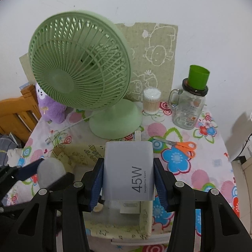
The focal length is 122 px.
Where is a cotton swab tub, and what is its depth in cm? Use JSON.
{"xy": [151, 101], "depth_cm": 35.7}
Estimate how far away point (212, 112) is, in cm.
46.6
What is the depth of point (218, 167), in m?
0.26
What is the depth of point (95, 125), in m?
0.37
